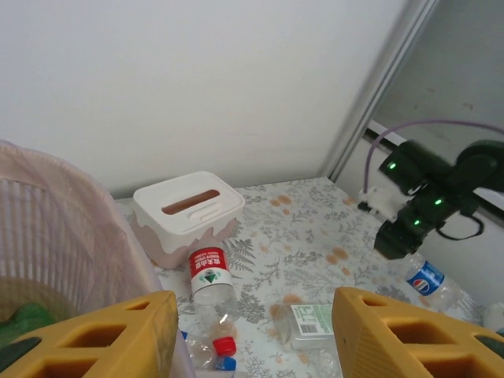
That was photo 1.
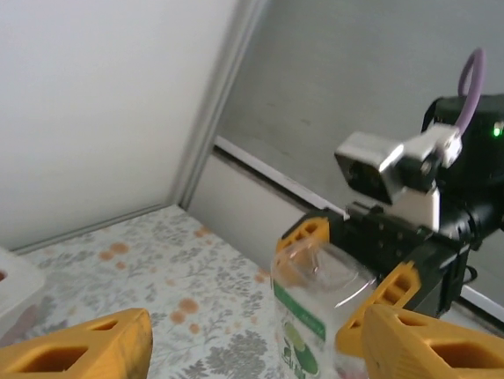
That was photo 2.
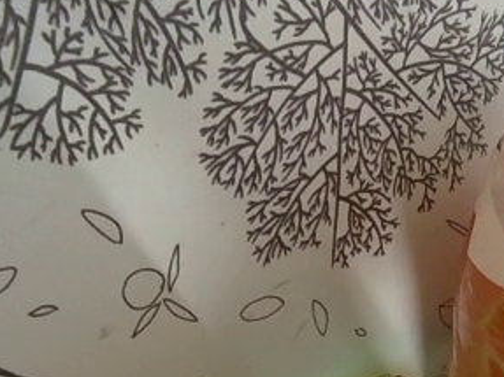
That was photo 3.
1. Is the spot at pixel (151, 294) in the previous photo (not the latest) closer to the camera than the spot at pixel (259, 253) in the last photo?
No.
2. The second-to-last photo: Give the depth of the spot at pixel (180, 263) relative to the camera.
78.4 centimeters.
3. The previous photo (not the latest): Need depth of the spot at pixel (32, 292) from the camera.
47.4 centimeters.
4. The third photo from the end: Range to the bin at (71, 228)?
18.6 centimeters.
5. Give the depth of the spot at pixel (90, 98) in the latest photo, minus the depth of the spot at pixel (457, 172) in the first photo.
-35.8 centimeters.
